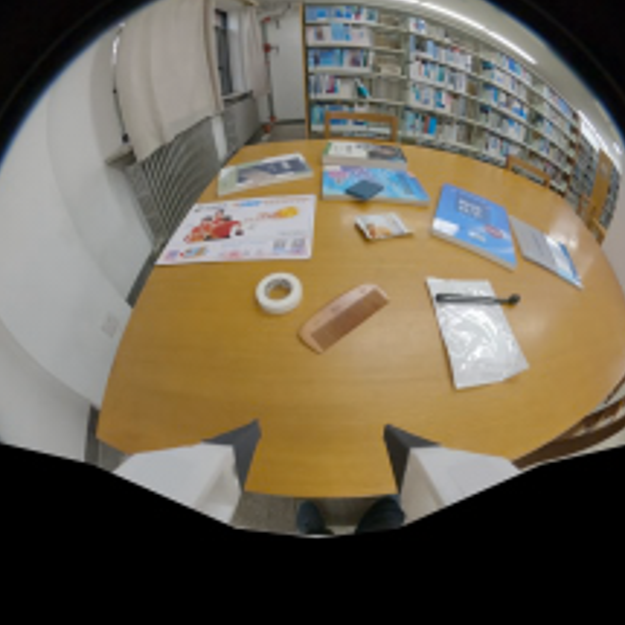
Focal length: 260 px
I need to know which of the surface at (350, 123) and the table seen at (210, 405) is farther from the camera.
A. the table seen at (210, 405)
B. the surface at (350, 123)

B. the surface at (350, 123)

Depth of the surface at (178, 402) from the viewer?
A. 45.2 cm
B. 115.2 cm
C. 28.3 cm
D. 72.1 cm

C. 28.3 cm

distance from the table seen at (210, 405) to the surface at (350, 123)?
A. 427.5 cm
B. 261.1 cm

B. 261.1 cm

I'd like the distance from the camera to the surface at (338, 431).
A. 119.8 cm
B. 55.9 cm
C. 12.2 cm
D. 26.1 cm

D. 26.1 cm

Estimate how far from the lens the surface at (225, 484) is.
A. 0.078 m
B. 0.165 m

A. 0.078 m

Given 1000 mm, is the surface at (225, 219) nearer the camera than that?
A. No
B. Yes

B. Yes

